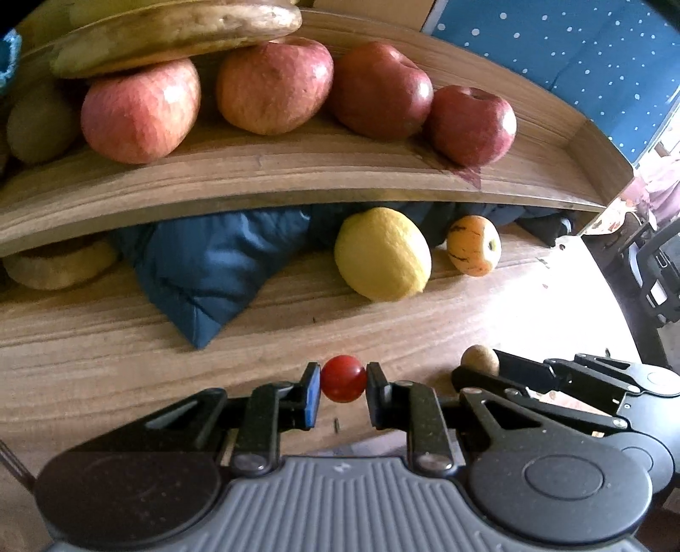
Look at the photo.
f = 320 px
**Question:** Less than 0.059 m between the lens and the wooden table located at (106, 365)?
**Answer:** No

**Question:** What is the depth value of the small red tomato located at (343, 379), in meters?
**Answer:** Around 0.136 m.

**Question:** I'd like the distance from the camera to the brown fruit located at (479, 359). Use meters.
**Answer:** I'd estimate 0.180 m.

**Question:** How distant is the wooden table located at (106, 365) from the brown fruit located at (479, 359), in meters?
**Answer:** Approximately 0.223 m.

**Question:** What is the range offset of the spot at (430, 110) behind the spot at (208, 255), in meters?
**Answer:** It's 0.027 m farther away.

**Question:** Which sits further from the lens, the spot at (534, 275) or the spot at (364, 254)?
**Answer:** The spot at (534, 275), by depth.

**Question:** What's the range from the camera to the spot at (385, 347), in meters?
**Answer:** Looks like 0.195 m.

**Question:** Is the spot at (287, 97) or the spot at (446, 511) the nearer one?
**Answer:** The spot at (446, 511).

